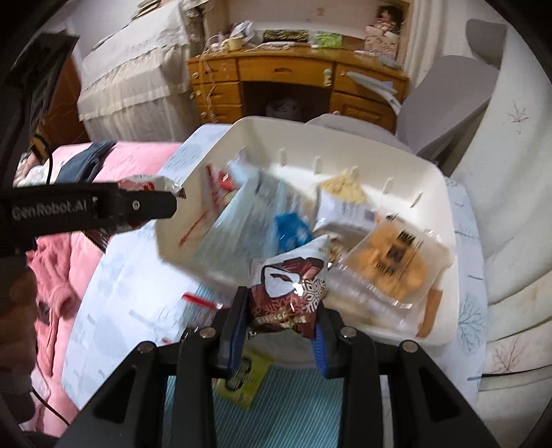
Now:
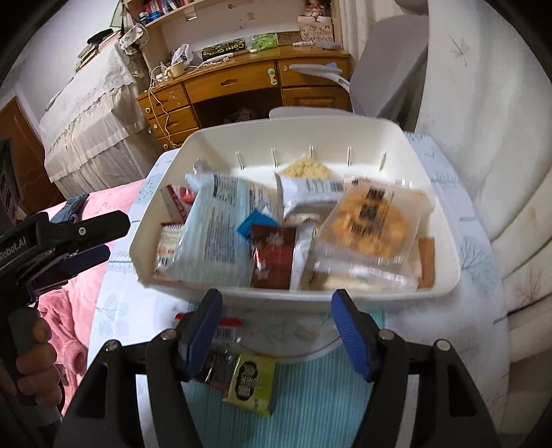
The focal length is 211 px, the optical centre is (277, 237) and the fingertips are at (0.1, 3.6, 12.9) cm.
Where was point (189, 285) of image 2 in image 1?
[212, 273]
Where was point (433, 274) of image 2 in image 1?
[431, 324]
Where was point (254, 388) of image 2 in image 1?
[243, 382]
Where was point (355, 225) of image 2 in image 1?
[380, 263]
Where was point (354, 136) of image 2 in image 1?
[397, 168]
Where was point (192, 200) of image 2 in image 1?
[229, 187]
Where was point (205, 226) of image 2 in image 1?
[241, 221]
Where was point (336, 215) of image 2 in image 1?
[365, 246]
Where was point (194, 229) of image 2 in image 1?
[231, 221]
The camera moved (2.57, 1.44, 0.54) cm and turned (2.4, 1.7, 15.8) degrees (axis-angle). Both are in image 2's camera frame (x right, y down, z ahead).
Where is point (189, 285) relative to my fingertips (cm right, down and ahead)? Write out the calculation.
In image 1: (212, 273)
Lens distortion: too large to triangulate
Depth by eye ≈ 15.9 cm
Right of the camera ≈ -7.2 cm
Down from the camera ≈ 3.9 cm
Offset = (right, down, depth) - fingertips = (-7.2, 3.9, 15.9) - (0.1, 3.6, 12.9) = (-7.3, 0.3, 3.0) cm
If I closed now, would that point be between the fingertips? no
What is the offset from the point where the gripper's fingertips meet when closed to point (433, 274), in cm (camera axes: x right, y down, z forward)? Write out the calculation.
In image 1: (431, 324)
Lens distortion: too large to triangulate
Depth by eye ≈ 15.7 cm
Right of the camera ≈ 14.6 cm
Down from the camera ≈ 3.5 cm
Offset = (right, down, depth) - fingertips = (14.6, 3.5, 15.7) - (0.1, 3.6, 12.9) = (14.5, -0.1, 2.8) cm
If I closed now, would that point be between the fingertips? no
